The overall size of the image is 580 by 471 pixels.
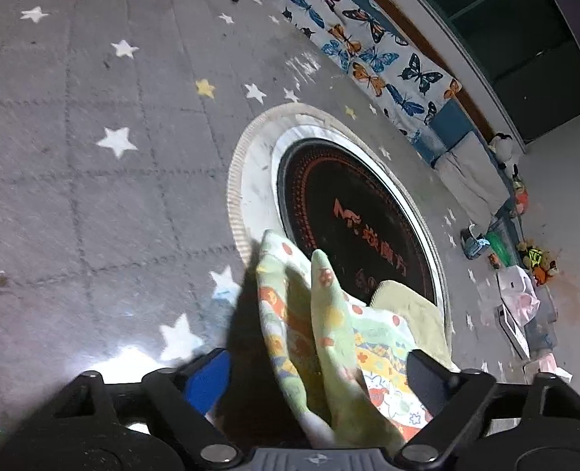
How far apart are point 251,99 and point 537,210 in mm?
2692

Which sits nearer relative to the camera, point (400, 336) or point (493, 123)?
point (400, 336)

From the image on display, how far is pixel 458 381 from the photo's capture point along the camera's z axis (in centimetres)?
9.3

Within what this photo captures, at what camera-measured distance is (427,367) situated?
0.372 feet

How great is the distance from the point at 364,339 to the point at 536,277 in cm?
208.9

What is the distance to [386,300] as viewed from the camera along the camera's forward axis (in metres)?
0.28

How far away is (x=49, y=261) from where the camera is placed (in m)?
0.13

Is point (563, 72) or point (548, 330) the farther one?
point (563, 72)

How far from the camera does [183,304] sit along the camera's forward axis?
0.17 metres

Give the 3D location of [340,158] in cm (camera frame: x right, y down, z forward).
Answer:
(5.4, -8.5, 37.3)

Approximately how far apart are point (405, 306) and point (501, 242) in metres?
2.15

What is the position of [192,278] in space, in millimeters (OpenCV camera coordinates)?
(-52, 22, 178)

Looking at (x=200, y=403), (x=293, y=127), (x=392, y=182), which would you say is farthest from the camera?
(x=392, y=182)

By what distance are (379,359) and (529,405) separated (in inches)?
6.08

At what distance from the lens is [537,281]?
1.70 metres

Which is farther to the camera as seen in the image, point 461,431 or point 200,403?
point 200,403

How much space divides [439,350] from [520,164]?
10.084 ft

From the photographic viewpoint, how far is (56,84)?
0.16 metres

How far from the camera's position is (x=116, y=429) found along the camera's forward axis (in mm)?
60

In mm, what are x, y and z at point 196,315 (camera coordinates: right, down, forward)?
(-48, 40, 168)

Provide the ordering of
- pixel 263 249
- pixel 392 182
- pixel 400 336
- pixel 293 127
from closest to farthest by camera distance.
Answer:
1. pixel 263 249
2. pixel 400 336
3. pixel 293 127
4. pixel 392 182

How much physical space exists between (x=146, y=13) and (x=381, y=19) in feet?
5.85

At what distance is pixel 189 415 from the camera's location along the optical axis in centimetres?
7.2
